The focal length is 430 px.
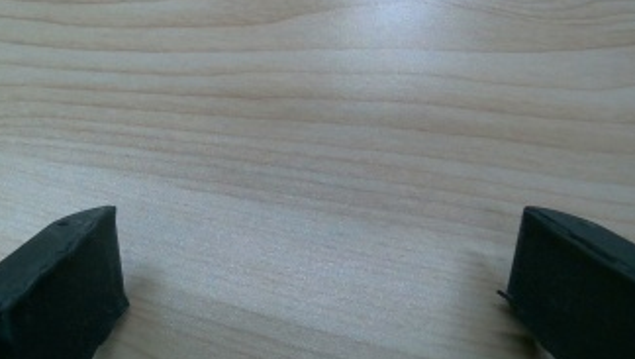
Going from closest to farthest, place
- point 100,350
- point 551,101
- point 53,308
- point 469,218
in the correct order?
point 53,308 → point 100,350 → point 469,218 → point 551,101

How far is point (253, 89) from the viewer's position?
0.443 feet

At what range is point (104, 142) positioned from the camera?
0.400ft

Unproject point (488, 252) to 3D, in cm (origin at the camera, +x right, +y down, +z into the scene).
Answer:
(4.4, 1.9, 11.3)

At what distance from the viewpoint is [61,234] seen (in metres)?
0.070

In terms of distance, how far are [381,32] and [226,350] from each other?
11.4 cm

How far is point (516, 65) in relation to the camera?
146 millimetres

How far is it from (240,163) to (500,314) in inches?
3.05

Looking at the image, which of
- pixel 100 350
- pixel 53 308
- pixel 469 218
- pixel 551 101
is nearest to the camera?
pixel 53 308

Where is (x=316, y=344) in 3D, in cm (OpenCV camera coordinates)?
(0.0, 3.8, 9.8)

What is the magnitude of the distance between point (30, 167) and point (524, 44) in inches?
6.35

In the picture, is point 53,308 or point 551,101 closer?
point 53,308

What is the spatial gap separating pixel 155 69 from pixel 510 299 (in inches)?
4.82

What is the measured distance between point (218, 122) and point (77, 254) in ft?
0.223

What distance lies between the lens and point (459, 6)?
15.9 cm

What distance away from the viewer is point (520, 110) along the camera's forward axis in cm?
13.6

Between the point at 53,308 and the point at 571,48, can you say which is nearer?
the point at 53,308

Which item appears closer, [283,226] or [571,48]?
[283,226]

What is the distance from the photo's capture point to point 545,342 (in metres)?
0.082

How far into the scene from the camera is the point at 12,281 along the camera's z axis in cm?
5.6

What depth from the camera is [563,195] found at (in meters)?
0.122

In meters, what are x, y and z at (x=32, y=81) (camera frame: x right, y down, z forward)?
(-0.093, -0.032, 0.132)
